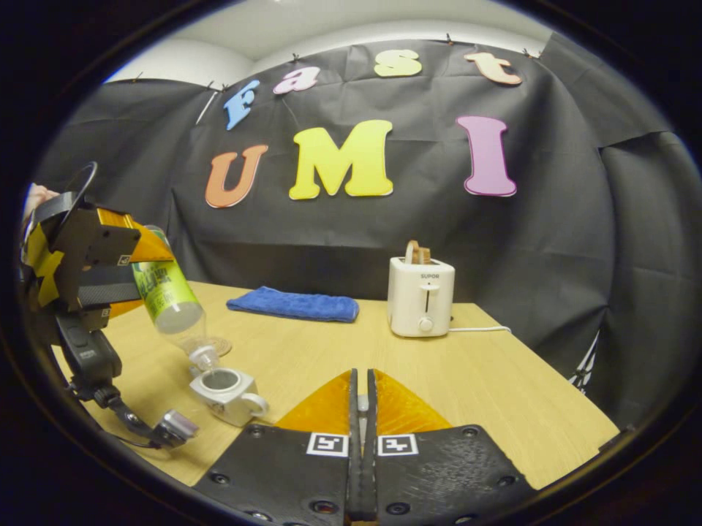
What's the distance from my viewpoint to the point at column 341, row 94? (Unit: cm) 66.5 cm
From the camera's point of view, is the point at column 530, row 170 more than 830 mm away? No
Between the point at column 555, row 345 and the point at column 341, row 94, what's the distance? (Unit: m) 1.276 m
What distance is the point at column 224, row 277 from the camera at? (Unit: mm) 846 mm
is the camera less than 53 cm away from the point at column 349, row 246 No
